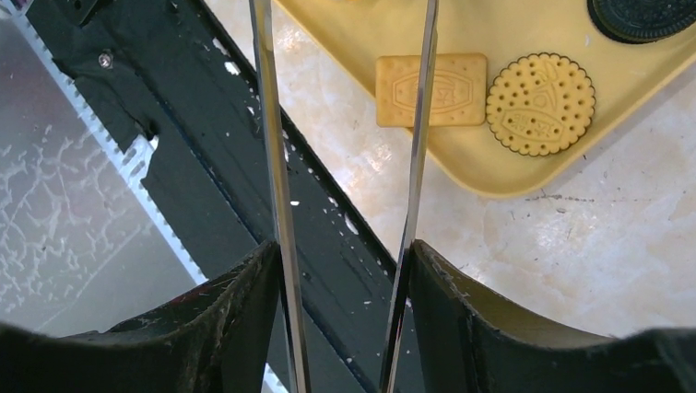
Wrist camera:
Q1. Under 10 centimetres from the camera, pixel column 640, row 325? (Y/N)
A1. N

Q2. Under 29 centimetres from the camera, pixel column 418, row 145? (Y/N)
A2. Y

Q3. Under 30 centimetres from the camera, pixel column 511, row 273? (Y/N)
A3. Y

